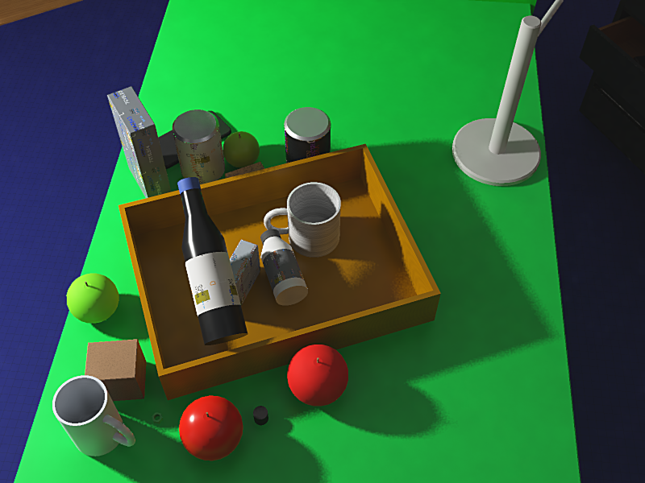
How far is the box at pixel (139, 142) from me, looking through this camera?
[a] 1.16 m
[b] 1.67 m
a
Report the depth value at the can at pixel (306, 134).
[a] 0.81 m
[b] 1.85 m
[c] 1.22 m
c
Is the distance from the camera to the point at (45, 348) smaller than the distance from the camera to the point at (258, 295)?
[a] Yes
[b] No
b
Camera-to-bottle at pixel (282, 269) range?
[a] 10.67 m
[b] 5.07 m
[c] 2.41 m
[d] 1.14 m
d
